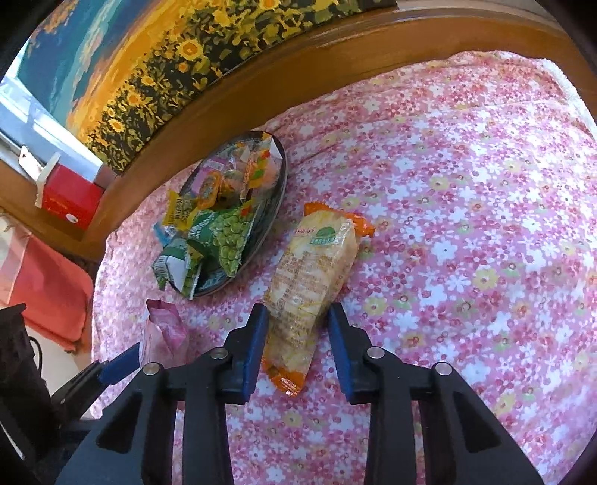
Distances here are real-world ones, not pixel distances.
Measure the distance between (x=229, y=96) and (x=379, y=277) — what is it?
0.708ft

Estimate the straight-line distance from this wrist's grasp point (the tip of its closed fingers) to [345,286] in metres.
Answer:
0.030

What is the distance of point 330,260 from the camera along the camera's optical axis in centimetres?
11.5

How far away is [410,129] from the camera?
0.142 metres

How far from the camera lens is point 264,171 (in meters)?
0.146

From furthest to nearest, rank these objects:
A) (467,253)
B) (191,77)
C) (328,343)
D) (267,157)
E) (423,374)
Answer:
(191,77) → (267,157) → (328,343) → (467,253) → (423,374)

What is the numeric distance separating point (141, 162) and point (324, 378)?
0.343 metres

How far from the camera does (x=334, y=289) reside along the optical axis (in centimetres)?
11.8

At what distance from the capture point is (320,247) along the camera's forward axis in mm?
121

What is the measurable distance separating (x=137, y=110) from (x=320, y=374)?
36.7 cm

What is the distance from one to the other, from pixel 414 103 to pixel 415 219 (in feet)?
0.351

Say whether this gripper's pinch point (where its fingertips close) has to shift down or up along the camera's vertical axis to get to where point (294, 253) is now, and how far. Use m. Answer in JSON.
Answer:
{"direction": "up", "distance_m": 0.035}

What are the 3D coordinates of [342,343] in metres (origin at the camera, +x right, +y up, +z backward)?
(0.017, -0.037, -0.085)

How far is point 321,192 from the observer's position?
0.533ft

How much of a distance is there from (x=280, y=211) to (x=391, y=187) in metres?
0.085

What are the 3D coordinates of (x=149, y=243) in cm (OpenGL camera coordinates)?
(-21.9, 1.0, -28.4)

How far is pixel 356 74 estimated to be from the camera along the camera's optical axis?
0.162 meters

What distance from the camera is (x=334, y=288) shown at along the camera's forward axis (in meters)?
0.118

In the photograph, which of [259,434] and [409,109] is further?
[409,109]

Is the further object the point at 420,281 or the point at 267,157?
the point at 267,157

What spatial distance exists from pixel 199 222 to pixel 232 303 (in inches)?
2.78

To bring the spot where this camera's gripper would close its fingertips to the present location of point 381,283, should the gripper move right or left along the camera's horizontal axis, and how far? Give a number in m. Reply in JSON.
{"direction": "right", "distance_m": 0.044}

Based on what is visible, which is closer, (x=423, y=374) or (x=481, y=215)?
(x=423, y=374)

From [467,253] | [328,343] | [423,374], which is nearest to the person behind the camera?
[423,374]

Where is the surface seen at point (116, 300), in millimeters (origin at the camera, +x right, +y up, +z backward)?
(-310, -85, -292)

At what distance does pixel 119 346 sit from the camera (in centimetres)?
23.9

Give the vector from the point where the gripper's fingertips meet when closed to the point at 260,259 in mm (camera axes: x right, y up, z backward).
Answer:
(-30, 29, -40)
